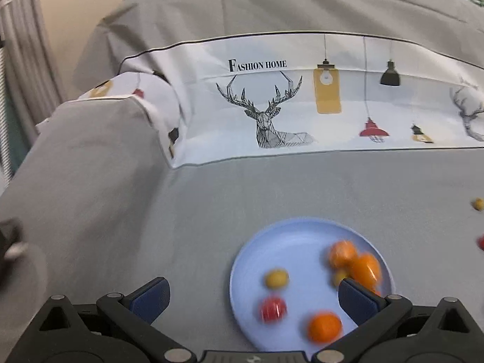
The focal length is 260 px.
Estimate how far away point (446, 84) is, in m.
0.499
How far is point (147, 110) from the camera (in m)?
0.398
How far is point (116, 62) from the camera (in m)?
0.490
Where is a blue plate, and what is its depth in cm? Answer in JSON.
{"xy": [297, 245], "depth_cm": 35.3}
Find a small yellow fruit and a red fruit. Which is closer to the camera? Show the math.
Small yellow fruit: pixel (277, 278), depth: about 30.7 cm
Red fruit: pixel (274, 308), depth: about 27.7 cm
Depths: 27.7 < 30.7
Closer to the camera: red fruit
